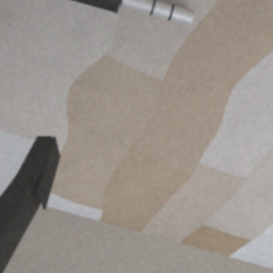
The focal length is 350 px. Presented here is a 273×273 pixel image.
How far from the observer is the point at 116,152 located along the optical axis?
0.705 feet

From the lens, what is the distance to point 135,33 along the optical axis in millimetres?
154

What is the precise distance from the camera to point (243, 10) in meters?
0.14

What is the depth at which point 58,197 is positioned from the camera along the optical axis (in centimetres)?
25.8

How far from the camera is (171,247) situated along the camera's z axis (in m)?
0.28

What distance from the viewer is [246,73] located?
16.2 cm

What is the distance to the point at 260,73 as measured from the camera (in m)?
0.16

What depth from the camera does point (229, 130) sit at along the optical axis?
19.1cm

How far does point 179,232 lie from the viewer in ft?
0.91
